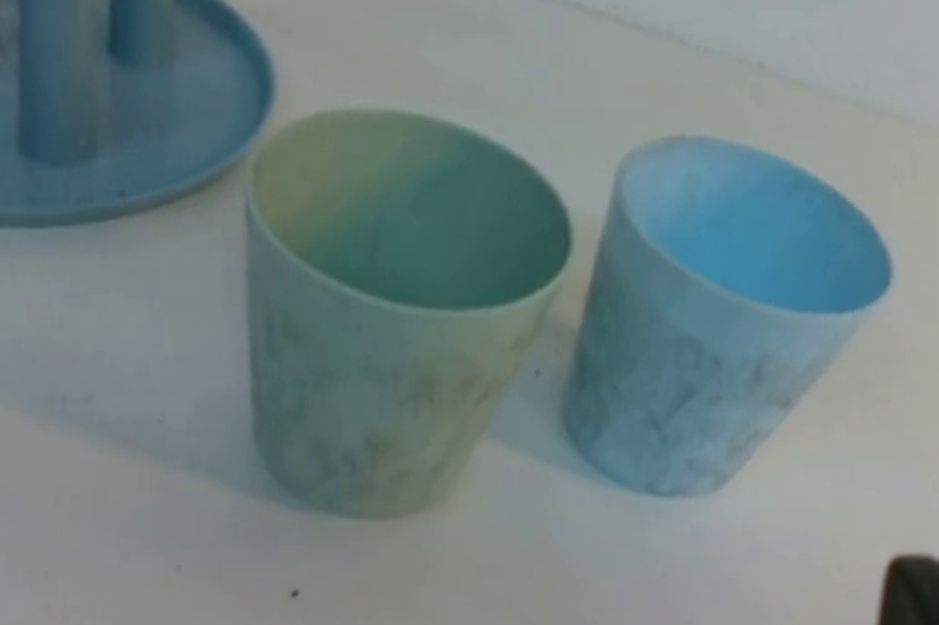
Across, is the pale green cup at column 396, row 306 bigger than 13 cm? (Y/N)
N
How far do you reckon the light blue cup at column 728, row 315 is from the pale green cup at column 396, row 306, in cm? Just the number.
8.5
How wide does the light blue cup at column 728, row 315 measure, in cm? Just the number.
6.8
